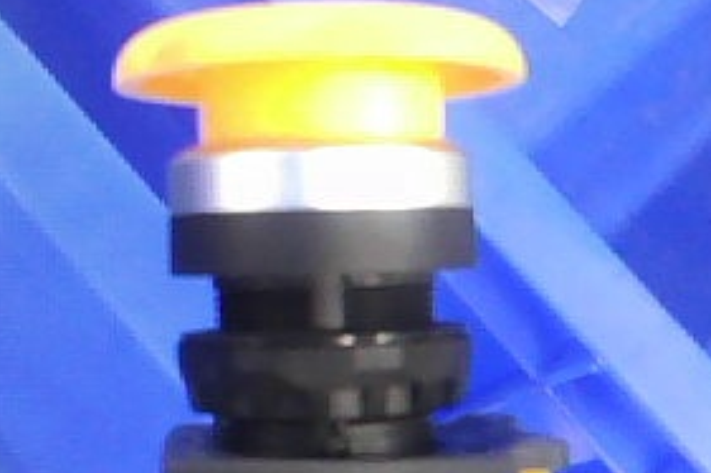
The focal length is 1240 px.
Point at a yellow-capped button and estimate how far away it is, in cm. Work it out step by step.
Location: (282, 74)
Opposite edges: (114, 80), (524, 66)
Apparent size = sqrt((524 - 114)**2 + (80 - 66)**2) = 410 px
True size ~ 3.6 cm
Depth = focal length * true size / apparent size = 1240 * 3.6 / 410 = 10.9 cm
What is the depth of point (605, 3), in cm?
40.8
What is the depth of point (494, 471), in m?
0.11
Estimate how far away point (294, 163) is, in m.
0.10
